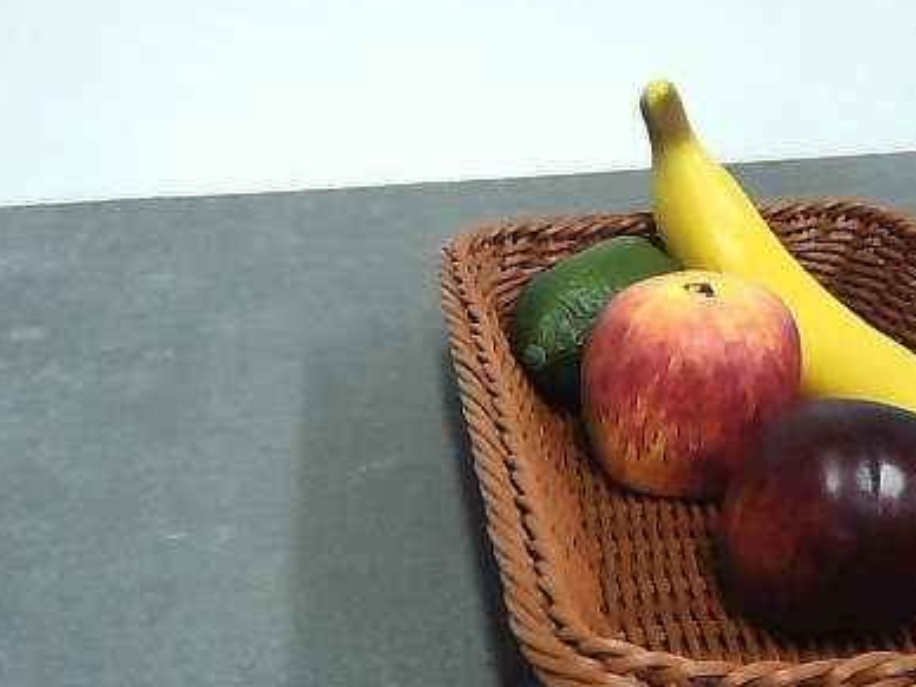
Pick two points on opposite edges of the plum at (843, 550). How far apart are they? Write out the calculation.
True size: about 6.2 cm
Edge pixels: (843, 400), (843, 636)
Apparent size = 636 - 400 = 236 px
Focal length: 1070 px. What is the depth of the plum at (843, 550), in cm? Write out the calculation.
Depth = focal length * true size / apparent size = 1070 * 6.2 / 236 = 28.1 cm
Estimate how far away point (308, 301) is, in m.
0.547
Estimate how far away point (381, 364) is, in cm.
48.1
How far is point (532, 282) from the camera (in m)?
0.414
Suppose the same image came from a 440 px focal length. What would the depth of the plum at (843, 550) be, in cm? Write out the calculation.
Depth = focal length * true size / apparent size = 440 * 6.2 / 236 = 11.6 cm
